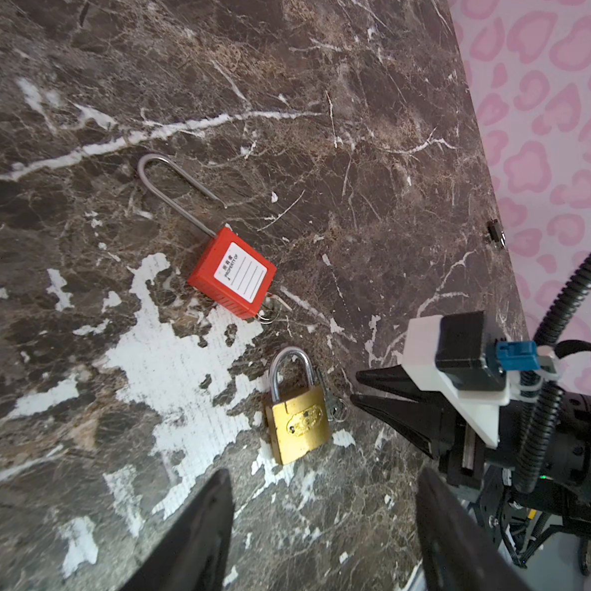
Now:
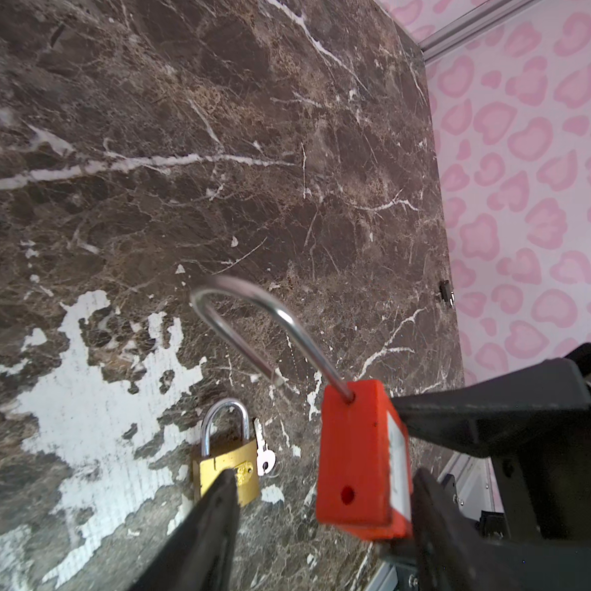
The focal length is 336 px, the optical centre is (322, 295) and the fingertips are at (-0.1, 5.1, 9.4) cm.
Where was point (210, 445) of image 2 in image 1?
[279, 392]
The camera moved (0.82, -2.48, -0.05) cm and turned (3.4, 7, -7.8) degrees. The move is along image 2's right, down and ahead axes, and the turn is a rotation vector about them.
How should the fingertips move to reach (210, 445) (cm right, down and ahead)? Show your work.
In image 1: (279, 392)
Lens distortion: small, but non-square pixels can throw off triangulation
Depth by eye ≈ 24.0 cm
Right of the camera ≈ -8.0 cm
Down from the camera ≈ 10.0 cm
From the fingertips = (right, down, depth) - fingertips = (-8.0, 10.0, 24.0) - (-0.1, 5.1, 9.4) = (-7.9, 4.9, 14.6) cm
Between the fingers? no
